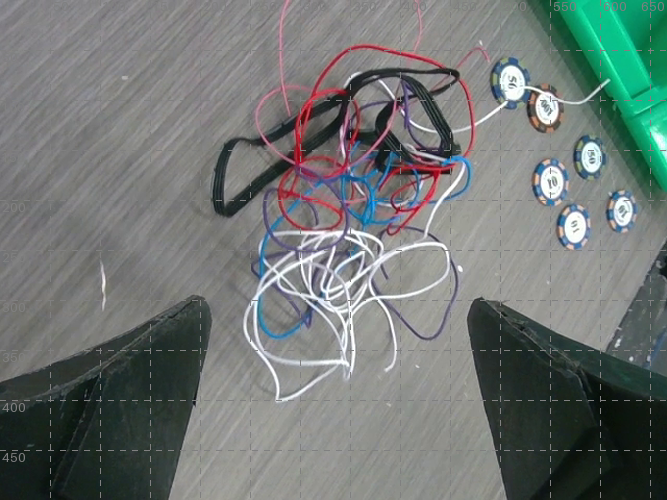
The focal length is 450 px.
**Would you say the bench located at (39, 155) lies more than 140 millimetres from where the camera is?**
Yes

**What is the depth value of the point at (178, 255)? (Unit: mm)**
Maybe 263 millimetres.

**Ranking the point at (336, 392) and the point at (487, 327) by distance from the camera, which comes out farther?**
Looks like the point at (336, 392).

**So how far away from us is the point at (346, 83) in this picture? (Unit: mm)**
Close to 292 millimetres.

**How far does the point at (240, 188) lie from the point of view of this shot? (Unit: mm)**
275 millimetres or so.

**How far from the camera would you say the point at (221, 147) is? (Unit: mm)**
The point at (221, 147) sits about 269 millimetres away.

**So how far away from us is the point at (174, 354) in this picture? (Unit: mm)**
Looks like 117 millimetres.

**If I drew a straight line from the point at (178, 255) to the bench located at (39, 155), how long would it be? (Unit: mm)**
They're about 85 millimetres apart.

